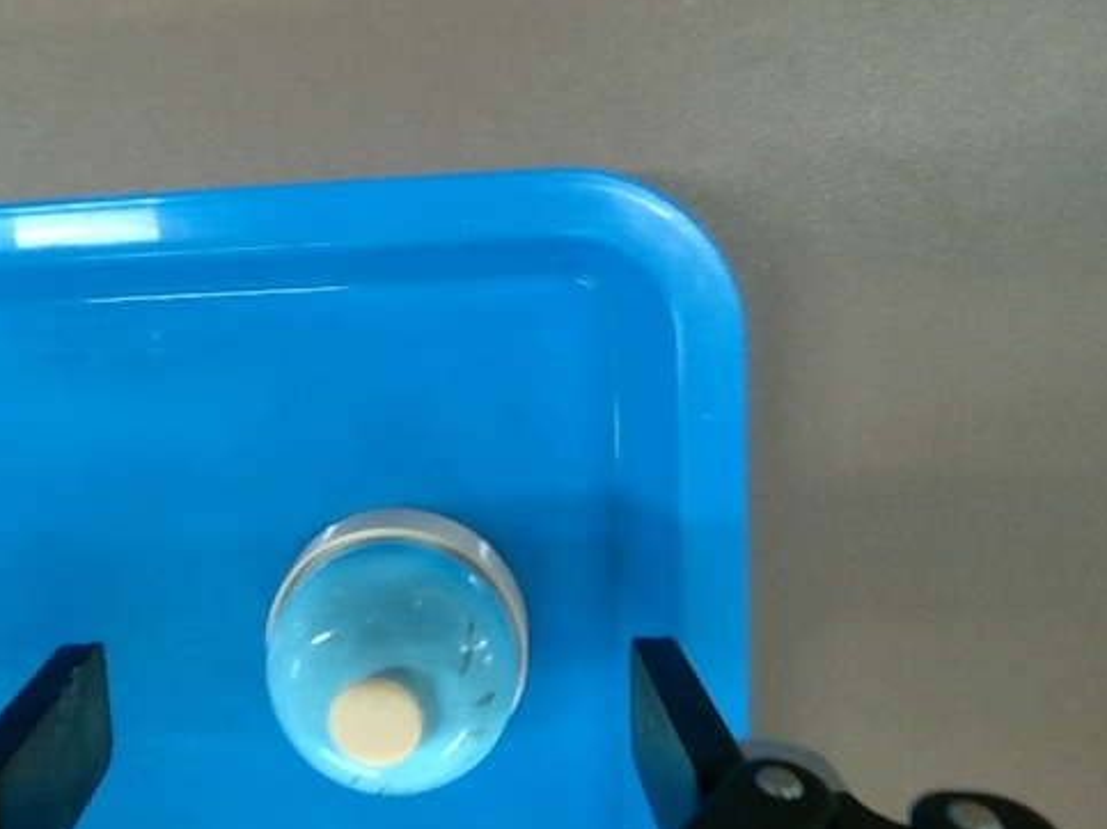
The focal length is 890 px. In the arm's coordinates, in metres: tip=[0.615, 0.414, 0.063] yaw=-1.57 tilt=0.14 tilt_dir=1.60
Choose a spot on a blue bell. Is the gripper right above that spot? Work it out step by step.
Blue bell: pixel (395, 646)
Going straight down, the gripper lands at: (395, 589)
Error right in the image ≈ 0.001 m
Error up in the image ≈ -0.010 m
Image right, in the arm's axes = (cos(yaw), sin(yaw)) = (cos(-1.57), sin(-1.57)) = (0.001, -1.000)
Image up, in the arm's axes = (-sin(yaw), cos(yaw)) = (1.000, 0.001)
Move = error right · image right + error up · image up = 0.001 · (0.001, -1.000) + (-0.010) · (1.000, 0.001) = (-0.010, -0.001) m
Target = tip + move = (0.615, 0.414) + (-0.010, -0.001) = (0.605, 0.413) m
Length of the move = √((-0.010)² + (-0.001)²) = 0.010 m
Lined up (within 0.02 m)? 0.010 < 0.02, so yes
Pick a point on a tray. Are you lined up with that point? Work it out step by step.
Tray: pixel (697, 376)
Going straight down, the gripper lands at: (395, 589)
Error right in the image ≈ 0.063 m
Error up in the image ≈ 0.048 m
Image right, in the arm's axes = (cos(yaw), sin(yaw)) = (cos(-1.57), sin(-1.57)) = (0.001, -1.000)
Image up, in the arm's axes = (-sin(yaw), cos(yaw)) = (1.000, 0.001)
Move = error right · image right + error up · image up = 0.063 · (0.001, -1.000) + 0.048 · (1.000, 0.001) = (0.048, -0.063) m
Target = tip + move = (0.615, 0.414) + (0.048, -0.063) = (0.663, 0.351) m
Length of the move = √(0.048² + (-0.063)²) = 0.079 m
Lined up (within 0.02 m)? 0.079 ≥ 0.02, so no
